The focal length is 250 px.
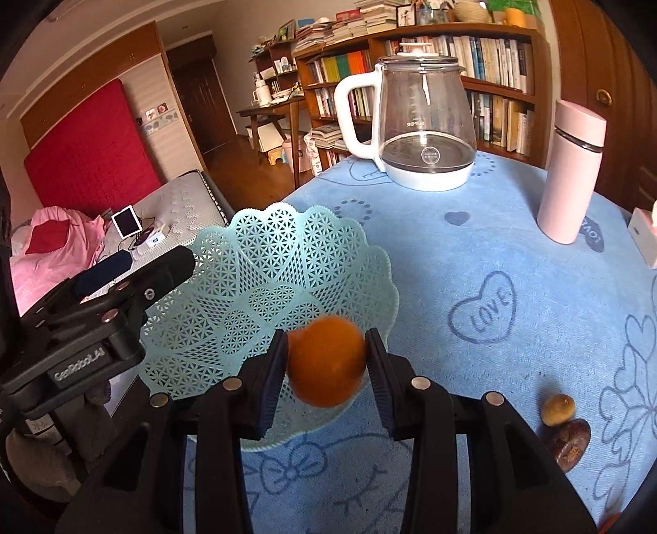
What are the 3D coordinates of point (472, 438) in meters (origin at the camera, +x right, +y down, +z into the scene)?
(0.047, 0.054, 0.058)

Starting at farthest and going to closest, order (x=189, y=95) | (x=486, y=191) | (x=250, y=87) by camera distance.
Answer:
(x=189, y=95) > (x=250, y=87) > (x=486, y=191)

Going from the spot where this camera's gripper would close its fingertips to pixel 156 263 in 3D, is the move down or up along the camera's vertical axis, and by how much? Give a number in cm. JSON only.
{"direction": "up", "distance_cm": 4.0}

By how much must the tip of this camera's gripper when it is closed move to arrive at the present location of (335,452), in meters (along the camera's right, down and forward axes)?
(0.005, 0.086, 0.009)

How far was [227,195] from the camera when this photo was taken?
7.885 feet

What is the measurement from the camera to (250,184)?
2476 mm

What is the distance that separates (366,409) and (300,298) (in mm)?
117

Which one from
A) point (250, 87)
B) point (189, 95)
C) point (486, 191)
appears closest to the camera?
point (486, 191)

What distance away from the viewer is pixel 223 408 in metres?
0.062

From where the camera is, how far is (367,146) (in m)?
0.347

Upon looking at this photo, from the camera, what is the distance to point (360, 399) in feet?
0.535

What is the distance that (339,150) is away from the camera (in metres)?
1.729

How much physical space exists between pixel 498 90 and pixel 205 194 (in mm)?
1675

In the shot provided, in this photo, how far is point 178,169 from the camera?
2948mm

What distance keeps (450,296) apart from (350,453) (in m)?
0.150

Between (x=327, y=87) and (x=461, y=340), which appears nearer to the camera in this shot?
(x=461, y=340)

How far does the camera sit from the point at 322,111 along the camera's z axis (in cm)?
165.3

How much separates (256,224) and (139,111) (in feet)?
12.346

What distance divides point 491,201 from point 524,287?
14.2cm

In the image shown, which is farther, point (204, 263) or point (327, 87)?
point (327, 87)

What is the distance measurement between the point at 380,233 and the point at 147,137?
3.789 meters

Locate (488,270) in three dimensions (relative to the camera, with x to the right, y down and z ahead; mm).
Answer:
(154, 0, 207)

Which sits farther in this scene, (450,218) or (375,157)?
(375,157)

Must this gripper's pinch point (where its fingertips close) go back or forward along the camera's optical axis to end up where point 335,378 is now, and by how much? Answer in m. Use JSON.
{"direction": "back", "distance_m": 0.031}

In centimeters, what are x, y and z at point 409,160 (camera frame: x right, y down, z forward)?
(10.7, -14.3, 29.4)

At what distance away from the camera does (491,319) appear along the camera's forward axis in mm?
175

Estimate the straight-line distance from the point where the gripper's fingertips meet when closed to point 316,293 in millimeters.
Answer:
105
